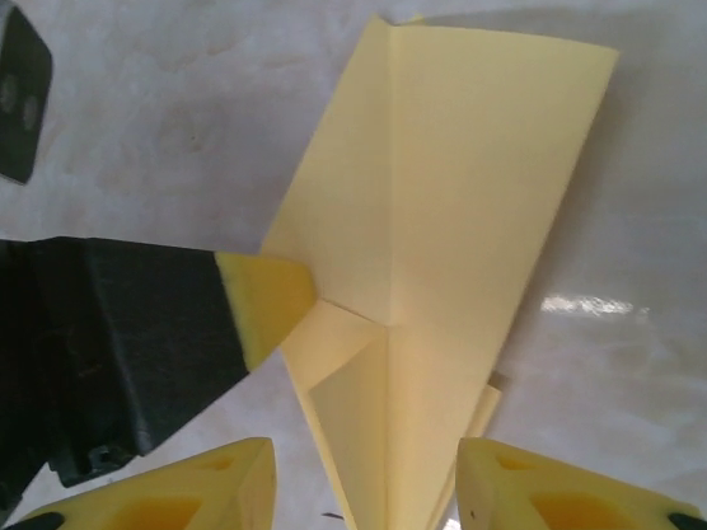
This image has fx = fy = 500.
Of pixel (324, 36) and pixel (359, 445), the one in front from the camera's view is pixel (359, 445).
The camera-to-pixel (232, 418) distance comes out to 210 mm.
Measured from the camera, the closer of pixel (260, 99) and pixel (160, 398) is pixel (160, 398).
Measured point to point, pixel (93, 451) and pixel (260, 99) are 145 mm apart.
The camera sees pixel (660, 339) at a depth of 129 mm.
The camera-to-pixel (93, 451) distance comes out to 124 mm.
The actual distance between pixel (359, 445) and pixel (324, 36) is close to 151 mm.
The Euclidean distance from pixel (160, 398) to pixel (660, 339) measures 130 mm.
